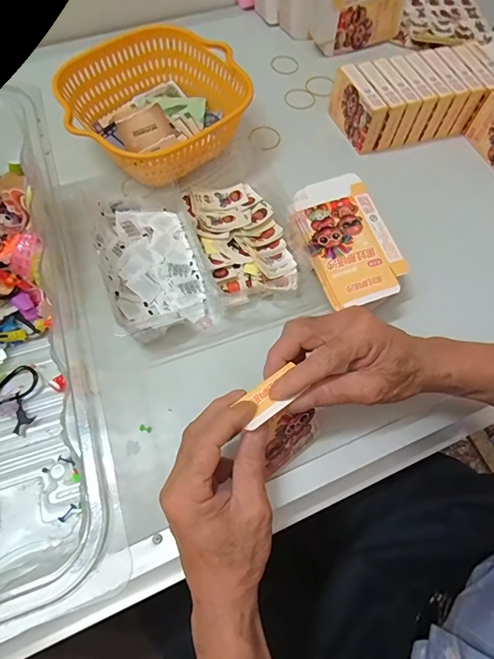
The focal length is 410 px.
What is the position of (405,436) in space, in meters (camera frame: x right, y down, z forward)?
(0.155, 0.105, 0.402)

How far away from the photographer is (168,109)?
546mm

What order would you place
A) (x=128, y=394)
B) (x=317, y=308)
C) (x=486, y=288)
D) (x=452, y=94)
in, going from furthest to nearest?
(x=486, y=288) → (x=452, y=94) → (x=317, y=308) → (x=128, y=394)

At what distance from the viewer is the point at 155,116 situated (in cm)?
53.4

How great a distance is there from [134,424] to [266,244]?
240 millimetres

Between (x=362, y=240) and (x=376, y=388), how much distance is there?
0.18 meters

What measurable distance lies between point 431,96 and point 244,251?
322mm

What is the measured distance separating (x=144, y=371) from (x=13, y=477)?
5.81 inches

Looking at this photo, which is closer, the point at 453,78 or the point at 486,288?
the point at 453,78

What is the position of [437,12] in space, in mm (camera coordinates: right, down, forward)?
(347, -580, 750)

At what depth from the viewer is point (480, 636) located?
0.26 metres

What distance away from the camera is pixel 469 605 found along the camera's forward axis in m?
0.28

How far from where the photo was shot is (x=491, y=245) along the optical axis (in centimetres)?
58.0

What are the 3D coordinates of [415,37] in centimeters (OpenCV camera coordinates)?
(28.1, -48.8, 68.5)

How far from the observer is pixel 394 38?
0.69 metres

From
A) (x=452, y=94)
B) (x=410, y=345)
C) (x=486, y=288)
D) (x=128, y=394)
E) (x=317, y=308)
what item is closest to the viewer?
(x=410, y=345)

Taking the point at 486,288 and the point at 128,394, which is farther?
the point at 486,288

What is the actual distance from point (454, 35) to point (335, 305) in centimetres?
62.2

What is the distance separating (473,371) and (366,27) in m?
0.61

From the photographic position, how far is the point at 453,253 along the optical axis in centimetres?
61.3

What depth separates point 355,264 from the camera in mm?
413

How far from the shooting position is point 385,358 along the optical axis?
0.31 meters
